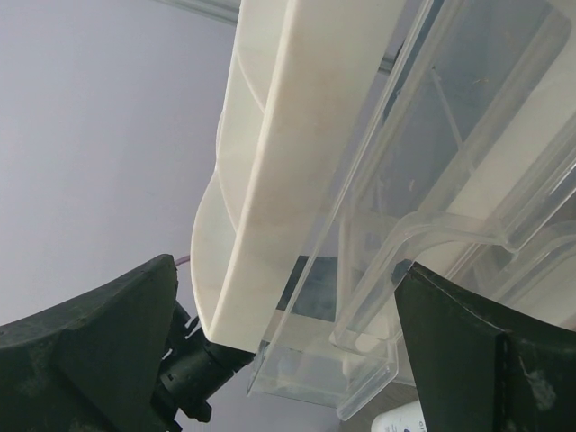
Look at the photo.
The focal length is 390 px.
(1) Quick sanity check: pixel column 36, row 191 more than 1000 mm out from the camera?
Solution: nope
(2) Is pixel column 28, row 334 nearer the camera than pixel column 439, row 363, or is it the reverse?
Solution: pixel column 28, row 334
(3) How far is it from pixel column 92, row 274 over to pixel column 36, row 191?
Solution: 178 mm
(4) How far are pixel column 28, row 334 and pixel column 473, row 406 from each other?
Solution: 94 mm
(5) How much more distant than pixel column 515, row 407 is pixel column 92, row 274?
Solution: 607 mm
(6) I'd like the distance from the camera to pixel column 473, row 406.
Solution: 85 mm
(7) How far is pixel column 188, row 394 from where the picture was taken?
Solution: 347 mm
